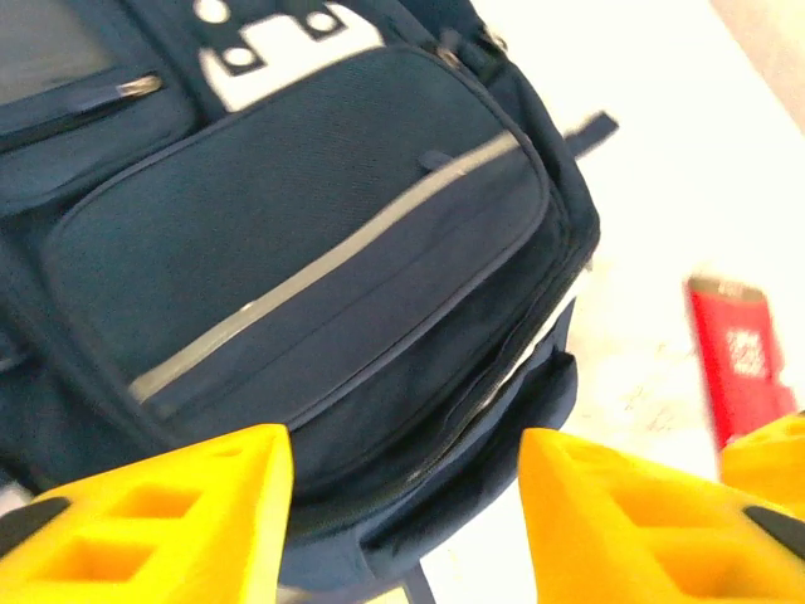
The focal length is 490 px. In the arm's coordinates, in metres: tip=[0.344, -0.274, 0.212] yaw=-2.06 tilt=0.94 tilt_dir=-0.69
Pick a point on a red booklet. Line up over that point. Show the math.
Red booklet: pixel (738, 351)
Going straight down, the gripper lands at: (321, 482)
Error right in the image ~ 0.320 m
Error up in the image ~ 0.105 m
Image right, in the arm's axes = (cos(yaw), sin(yaw)) = (cos(-2.06), sin(-2.06)) = (-0.470, -0.883)
Image up, in the arm's axes = (-sin(yaw), cos(yaw)) = (0.883, -0.470)
Move = error right * image right + error up * image up = 0.320 * (-0.470, -0.883) + 0.105 * (0.883, -0.470) = (-0.058, -0.332) m
Target = tip + move = (0.344, -0.274) + (-0.058, -0.332) = (0.286, -0.606) m
Distance to move = sqrt((-0.058)**2 + (-0.332)**2) = 0.337 m
Already lined up (within 0.02 m)? 0.337 >= 0.02, so no
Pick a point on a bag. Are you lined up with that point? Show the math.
Bag: pixel (308, 214)
Going straight down, the gripper lands at: (321, 482)
Error right in the image ~ -0.018 m
Error up in the image ~ 0.131 m
Image right, in the arm's axes = (cos(yaw), sin(yaw)) = (cos(-2.06), sin(-2.06)) = (-0.470, -0.883)
Image up, in the arm's axes = (-sin(yaw), cos(yaw)) = (0.883, -0.470)
Move = error right * image right + error up * image up = -0.018 * (-0.470, -0.883) + 0.131 * (0.883, -0.470) = (0.124, -0.046) m
Target = tip + move = (0.344, -0.274) + (0.124, -0.046) = (0.468, -0.320) m
Distance to move = sqrt(0.124**2 + (-0.046)**2) = 0.132 m
Lined up (within 0.02 m)? 0.132 >= 0.02, so no
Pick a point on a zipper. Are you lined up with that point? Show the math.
Zipper: pixel (84, 106)
Going straight down, the gripper lands at: (321, 482)
Error right in the image ~ -0.141 m
Error up in the image ~ 0.184 m
Image right, in the arm's axes = (cos(yaw), sin(yaw)) = (cos(-2.06), sin(-2.06)) = (-0.470, -0.883)
Image up, in the arm's axes = (-sin(yaw), cos(yaw)) = (0.883, -0.470)
Move = error right * image right + error up * image up = -0.141 * (-0.470, -0.883) + 0.184 * (0.883, -0.470) = (0.229, 0.038) m
Target = tip + move = (0.344, -0.274) + (0.229, 0.038) = (0.573, -0.236) m
Distance to move = sqrt(0.229**2 + 0.038**2) = 0.232 m
Lined up (within 0.02 m)? 0.232 >= 0.02, so no
